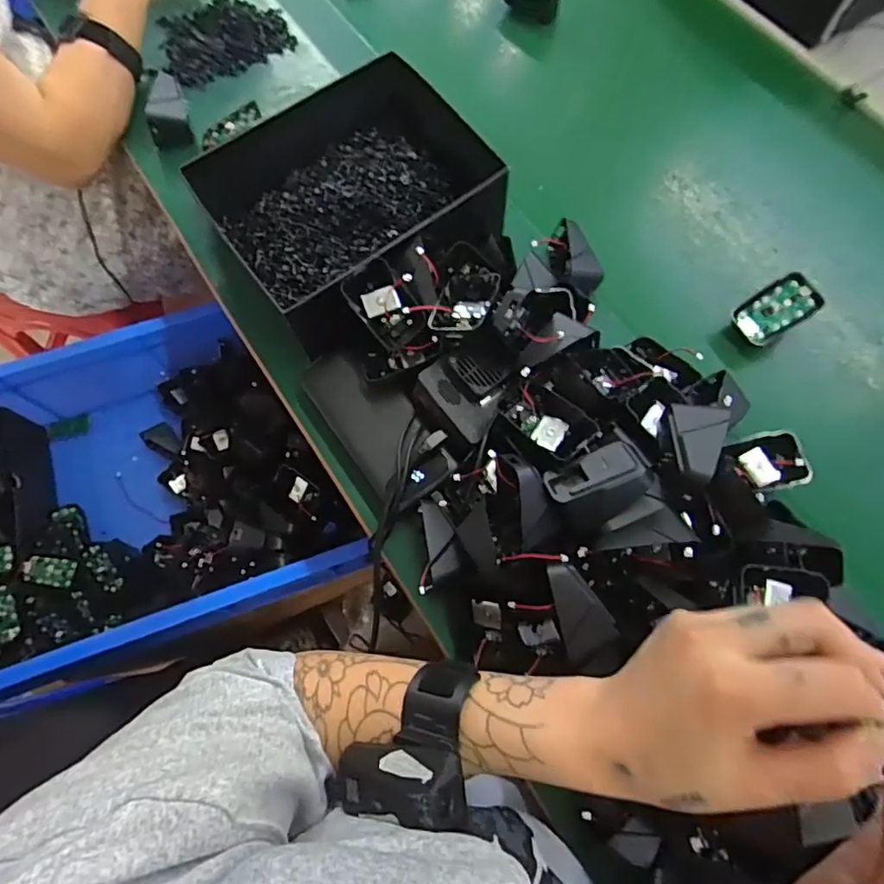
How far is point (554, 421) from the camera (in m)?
0.382
